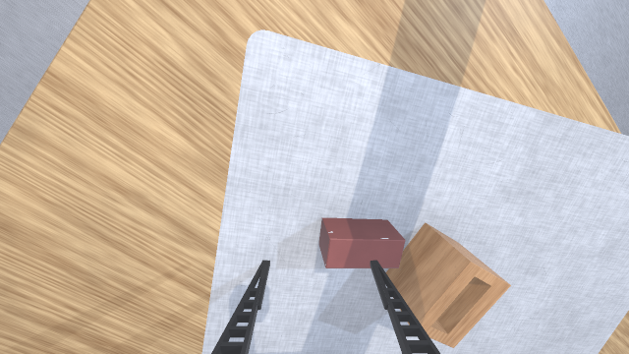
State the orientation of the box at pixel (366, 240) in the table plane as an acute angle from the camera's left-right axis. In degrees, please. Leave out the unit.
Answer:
6
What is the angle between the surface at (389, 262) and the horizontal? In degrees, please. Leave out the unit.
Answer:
0
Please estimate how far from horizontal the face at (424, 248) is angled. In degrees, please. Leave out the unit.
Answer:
90
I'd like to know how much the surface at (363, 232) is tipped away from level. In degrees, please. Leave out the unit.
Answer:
90
